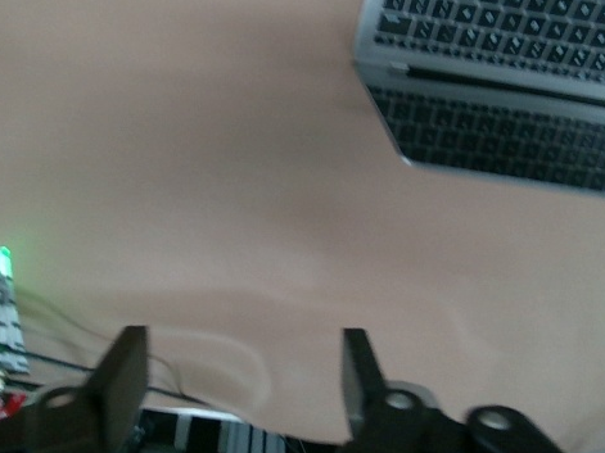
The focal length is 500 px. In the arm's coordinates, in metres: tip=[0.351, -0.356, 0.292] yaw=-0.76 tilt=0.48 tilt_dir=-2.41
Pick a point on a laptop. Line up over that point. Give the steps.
Laptop: at (519, 41)
Going straight down, the gripper lands at: (276, 45)
Gap right in the picture ≈ 0.196 m
Gap up in the picture ≈ 0.006 m
Picture right, in the arm's axes = (cos(yaw), sin(yaw)) = (cos(-0.76), sin(-0.76)) = (0.725, -0.689)
Picture up, in the arm's axes = (-sin(yaw), cos(yaw)) = (0.689, 0.725)
Move = gap right × picture right + gap up × picture up = 0.196 × (0.725, -0.689) + 0.006 × (0.689, 0.725) = (0.146, -0.131) m
Target = tip + move = (0.351, -0.356) + (0.146, -0.131) = (0.497, -0.487) m
Length of the move = √(0.146² + (-0.131)²) = 0.196 m
Lined up before moving (within 0.02 m)? 0.196 ≥ 0.02, so no
